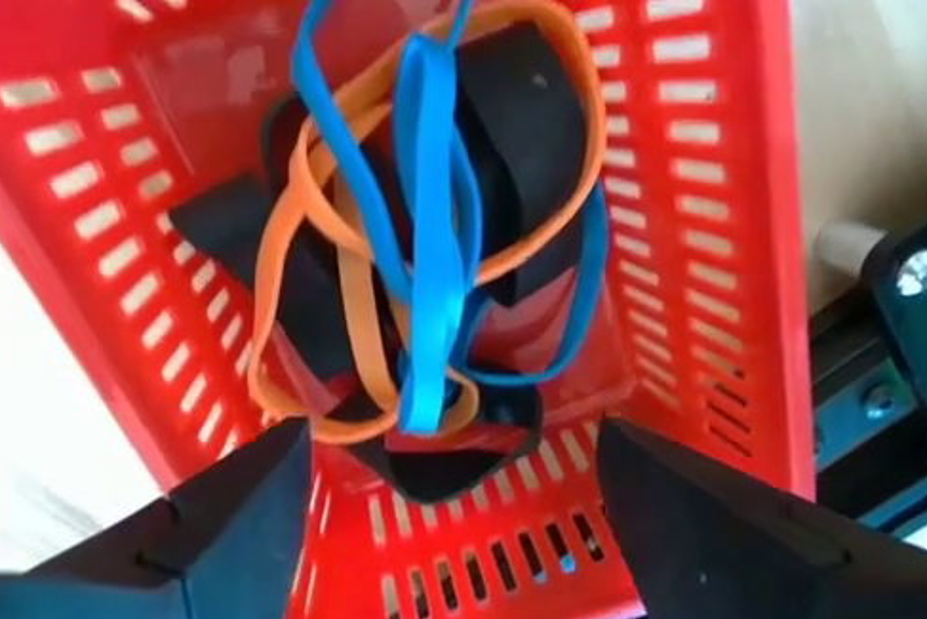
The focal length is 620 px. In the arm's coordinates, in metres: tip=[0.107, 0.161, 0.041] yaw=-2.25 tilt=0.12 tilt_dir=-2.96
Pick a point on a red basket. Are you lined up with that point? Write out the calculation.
Red basket: pixel (84, 210)
Where the gripper would land: (456, 417)
Gap right in the picture ~ -0.061 m
Gap up in the picture ~ 0.039 m
Picture right, in the arm's axes = (cos(yaw), sin(yaw)) = (cos(-2.25), sin(-2.25)) = (-0.628, -0.778)
Picture up, in the arm's axes = (-sin(yaw), cos(yaw)) = (0.778, -0.628)
Move = gap right * picture right + gap up * picture up = -0.061 * (-0.628, -0.778) + 0.039 * (0.778, -0.628) = (0.069, 0.023) m
Goal = tip + move = (0.107, 0.161) + (0.069, 0.023) = (0.176, 0.184) m
Length of the move = sqrt(0.069**2 + 0.023**2) = 0.073 m
Lined up (within 0.02 m)? 0.073 >= 0.02, so no
